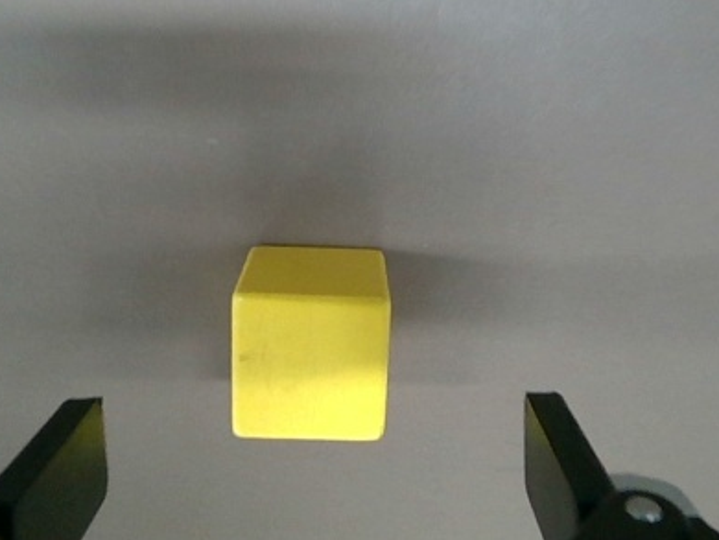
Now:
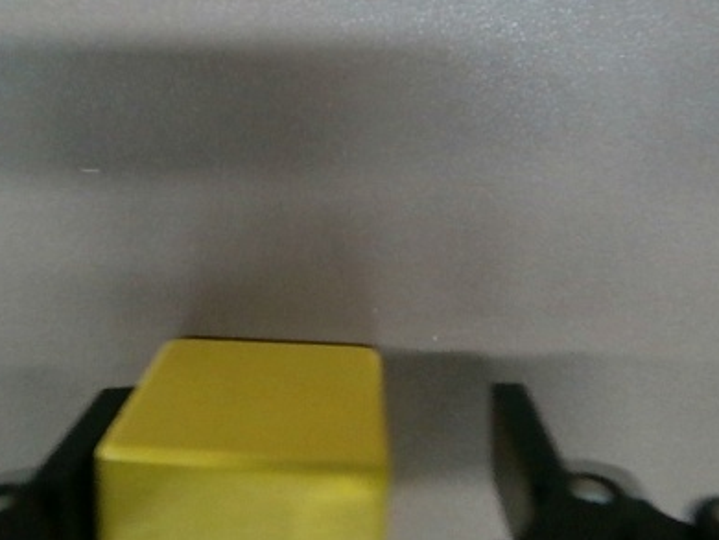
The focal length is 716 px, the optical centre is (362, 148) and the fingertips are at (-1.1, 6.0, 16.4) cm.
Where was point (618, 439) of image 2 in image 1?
[576, 320]
